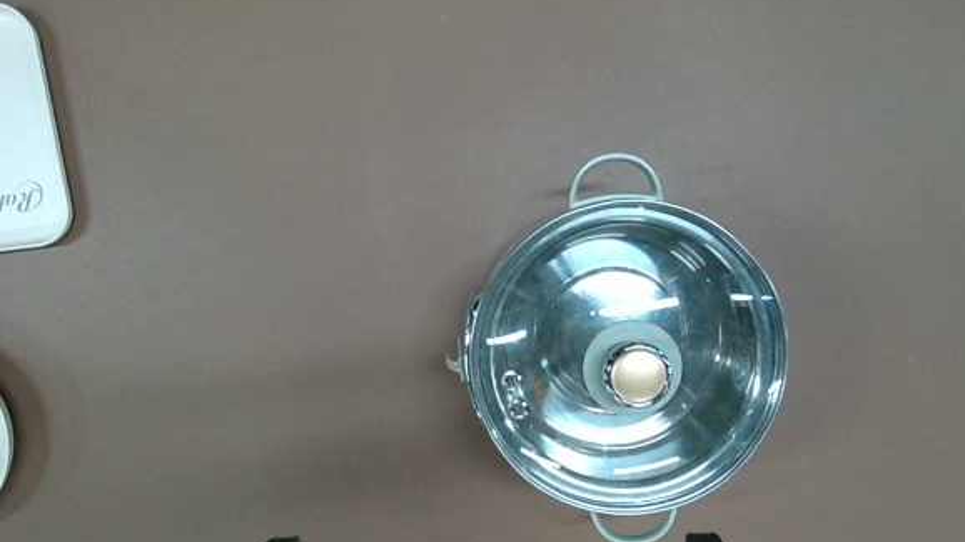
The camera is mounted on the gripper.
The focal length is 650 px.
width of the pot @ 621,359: 0.24 m
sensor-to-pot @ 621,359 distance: 0.44 m
